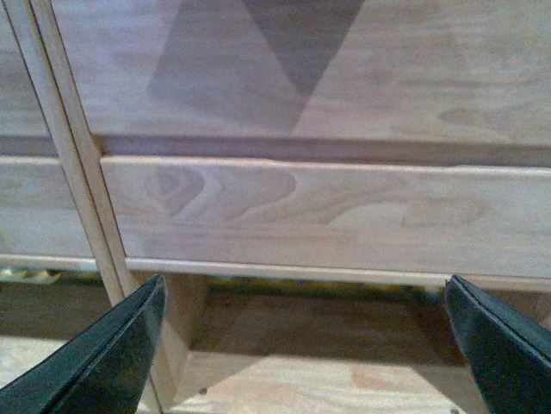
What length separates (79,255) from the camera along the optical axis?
0.426m

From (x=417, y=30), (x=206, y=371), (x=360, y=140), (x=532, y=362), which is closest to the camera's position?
(x=532, y=362)

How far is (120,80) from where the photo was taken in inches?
11.88

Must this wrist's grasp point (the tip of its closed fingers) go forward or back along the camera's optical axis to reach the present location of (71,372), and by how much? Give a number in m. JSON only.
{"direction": "back", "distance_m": 0.037}

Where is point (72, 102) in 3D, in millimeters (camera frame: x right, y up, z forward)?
(-189, 102, 317)

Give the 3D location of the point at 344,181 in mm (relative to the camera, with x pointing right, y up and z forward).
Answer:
(68, 29, 339)

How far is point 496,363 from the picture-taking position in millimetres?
80

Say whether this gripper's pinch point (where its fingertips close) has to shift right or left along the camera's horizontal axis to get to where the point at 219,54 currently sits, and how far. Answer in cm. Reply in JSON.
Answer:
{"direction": "left", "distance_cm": 5.4}

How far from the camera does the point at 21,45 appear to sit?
0.290 metres

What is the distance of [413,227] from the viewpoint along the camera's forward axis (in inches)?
14.22

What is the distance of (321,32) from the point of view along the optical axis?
26.4 cm

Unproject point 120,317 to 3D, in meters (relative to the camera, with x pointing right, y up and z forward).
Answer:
(-0.036, -0.025, 0.080)

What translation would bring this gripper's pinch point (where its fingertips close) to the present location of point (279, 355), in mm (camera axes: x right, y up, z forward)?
(-1, -261, 571)

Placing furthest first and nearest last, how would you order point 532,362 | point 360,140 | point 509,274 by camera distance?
point 509,274 > point 360,140 > point 532,362

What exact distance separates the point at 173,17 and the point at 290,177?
6.65 inches

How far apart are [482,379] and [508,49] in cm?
27.3

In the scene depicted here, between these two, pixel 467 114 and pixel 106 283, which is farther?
pixel 106 283

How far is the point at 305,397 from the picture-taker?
60.2 centimetres

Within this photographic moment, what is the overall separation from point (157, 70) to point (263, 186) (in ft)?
0.471

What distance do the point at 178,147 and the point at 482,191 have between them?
0.300 metres

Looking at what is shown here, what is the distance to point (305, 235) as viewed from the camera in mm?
378

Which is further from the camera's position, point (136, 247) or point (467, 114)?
point (136, 247)

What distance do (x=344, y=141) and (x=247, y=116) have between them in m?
0.091

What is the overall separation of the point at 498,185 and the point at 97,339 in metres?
0.361

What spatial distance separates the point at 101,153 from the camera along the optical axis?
34.9cm

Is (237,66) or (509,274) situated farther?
(509,274)

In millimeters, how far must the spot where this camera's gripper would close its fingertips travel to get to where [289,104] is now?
229
